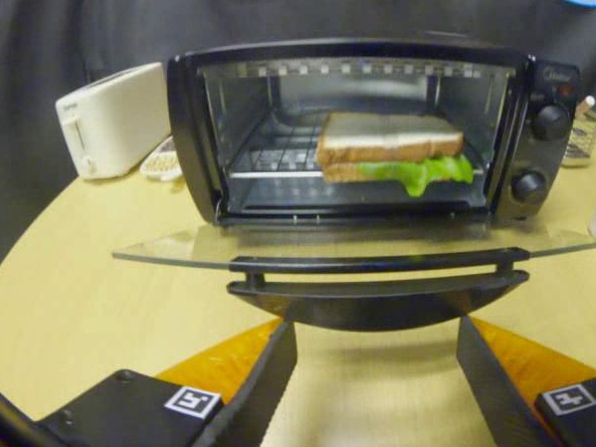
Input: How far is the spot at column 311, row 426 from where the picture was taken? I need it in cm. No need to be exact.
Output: 17
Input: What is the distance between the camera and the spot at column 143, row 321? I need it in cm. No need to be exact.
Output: 24
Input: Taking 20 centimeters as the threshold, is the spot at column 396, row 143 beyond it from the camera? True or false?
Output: True
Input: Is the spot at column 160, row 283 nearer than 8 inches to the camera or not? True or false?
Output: False
